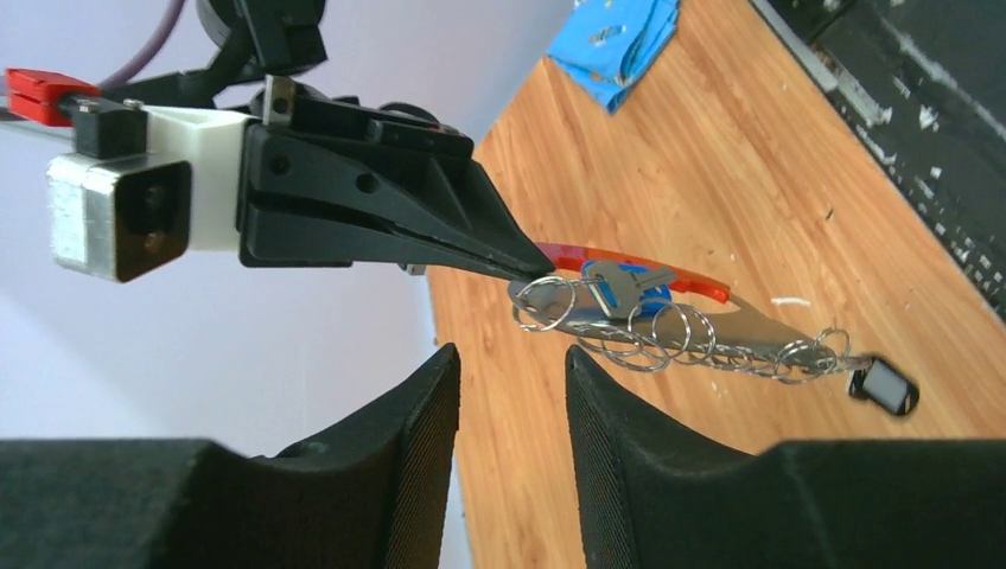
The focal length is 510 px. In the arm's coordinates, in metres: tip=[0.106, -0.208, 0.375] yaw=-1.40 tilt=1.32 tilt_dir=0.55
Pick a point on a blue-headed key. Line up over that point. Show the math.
Blue-headed key: pixel (634, 283)
Where the gripper would land: (950, 398)
Offset right in the picture ~ -0.006 m
Offset up in the picture ~ 0.032 m
Picture right, in the arm's axes = (cos(yaw), sin(yaw)) = (cos(-1.40), sin(-1.40)) = (0.170, -0.985)
Picture up, in the arm's axes = (-sin(yaw), cos(yaw)) = (0.985, 0.170)
Move = offset right * picture right + offset up * picture up = -0.006 * (0.170, -0.985) + 0.032 * (0.985, 0.170) = (0.030, 0.011) m
Target = tip + move = (0.106, -0.208) + (0.030, 0.011) = (0.136, -0.197) m
Distance to move = sqrt(0.030**2 + 0.011**2) = 0.032 m
Lined up before the move (within 0.02 m)? 0.032 >= 0.02, so no
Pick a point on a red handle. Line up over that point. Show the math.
Red handle: pixel (567, 255)
Where the gripper would land: (950, 398)
Offset right in the picture ~ -0.044 m
Offset up in the picture ~ 0.053 m
Picture right, in the arm's axes = (cos(yaw), sin(yaw)) = (cos(-1.40), sin(-1.40)) = (0.170, -0.985)
Picture up, in the arm's axes = (-sin(yaw), cos(yaw)) = (0.985, 0.170)
Move = offset right * picture right + offset up * picture up = -0.044 * (0.170, -0.985) + 0.053 * (0.985, 0.170) = (0.045, 0.052) m
Target = tip + move = (0.106, -0.208) + (0.045, 0.052) = (0.151, -0.156) m
Distance to move = sqrt(0.045**2 + 0.052**2) = 0.069 m
Lined up before the move (within 0.02 m)? 0.069 >= 0.02, so no
